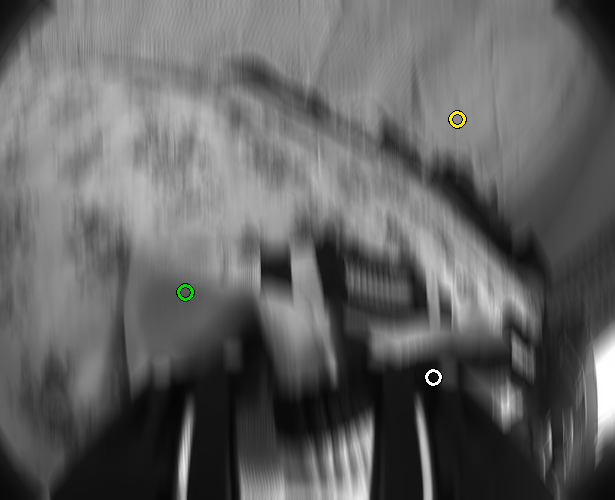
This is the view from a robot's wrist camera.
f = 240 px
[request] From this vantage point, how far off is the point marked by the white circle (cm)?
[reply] 6.6 centimeters
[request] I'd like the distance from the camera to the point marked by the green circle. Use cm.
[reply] 11.5 centimeters
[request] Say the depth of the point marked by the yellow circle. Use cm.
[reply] 32.0 centimeters
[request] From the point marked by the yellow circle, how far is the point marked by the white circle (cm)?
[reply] 45.8 centimeters
